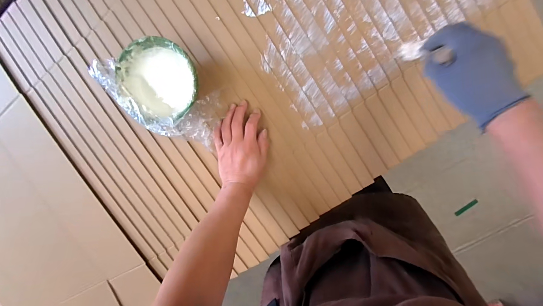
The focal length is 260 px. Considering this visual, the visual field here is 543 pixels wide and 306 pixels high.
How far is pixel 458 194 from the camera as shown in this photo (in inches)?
49.77

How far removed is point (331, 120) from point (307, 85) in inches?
2.99

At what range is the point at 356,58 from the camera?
0.45m

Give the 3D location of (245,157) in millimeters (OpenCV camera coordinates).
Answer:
(-46, 8, 451)

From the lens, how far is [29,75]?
51.3 cm

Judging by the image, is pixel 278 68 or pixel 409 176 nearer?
pixel 278 68

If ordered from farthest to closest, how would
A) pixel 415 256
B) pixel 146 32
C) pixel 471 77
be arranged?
pixel 146 32, pixel 415 256, pixel 471 77

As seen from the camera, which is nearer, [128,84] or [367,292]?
[367,292]

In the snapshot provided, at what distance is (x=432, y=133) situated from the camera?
0.46m

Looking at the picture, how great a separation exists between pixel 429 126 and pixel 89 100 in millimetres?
647

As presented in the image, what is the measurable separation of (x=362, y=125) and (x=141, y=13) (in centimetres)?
45.0

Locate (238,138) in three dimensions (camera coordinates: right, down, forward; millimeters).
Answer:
(-58, -26, 452)

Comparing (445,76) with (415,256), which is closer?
(445,76)

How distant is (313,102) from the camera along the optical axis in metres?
0.46

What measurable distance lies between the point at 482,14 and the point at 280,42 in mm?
342

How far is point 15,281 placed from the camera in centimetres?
67.7

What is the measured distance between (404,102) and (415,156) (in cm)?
90.0

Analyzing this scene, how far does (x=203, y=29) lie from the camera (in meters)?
0.46

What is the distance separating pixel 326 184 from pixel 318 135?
0.10 m

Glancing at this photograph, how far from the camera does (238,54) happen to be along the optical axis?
0.46m

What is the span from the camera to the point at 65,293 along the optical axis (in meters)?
0.70

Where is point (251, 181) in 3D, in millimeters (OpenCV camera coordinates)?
(-36, 51, 456)

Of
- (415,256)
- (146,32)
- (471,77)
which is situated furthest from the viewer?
(146,32)
